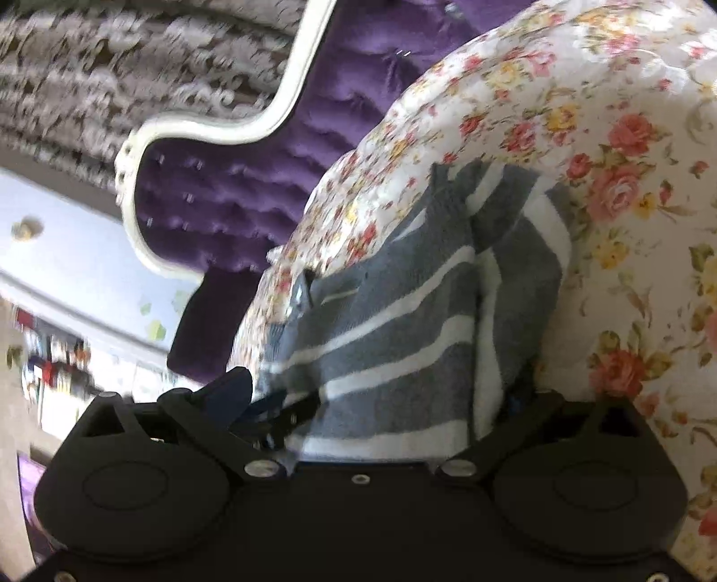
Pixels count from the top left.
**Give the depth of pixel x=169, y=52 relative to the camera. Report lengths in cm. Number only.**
45.2

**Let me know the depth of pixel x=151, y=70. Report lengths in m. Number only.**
0.457

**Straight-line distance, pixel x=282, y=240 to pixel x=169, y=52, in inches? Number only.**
21.3

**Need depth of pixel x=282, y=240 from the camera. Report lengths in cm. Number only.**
82.0

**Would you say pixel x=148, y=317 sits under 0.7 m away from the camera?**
No.

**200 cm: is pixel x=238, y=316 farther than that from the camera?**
No.

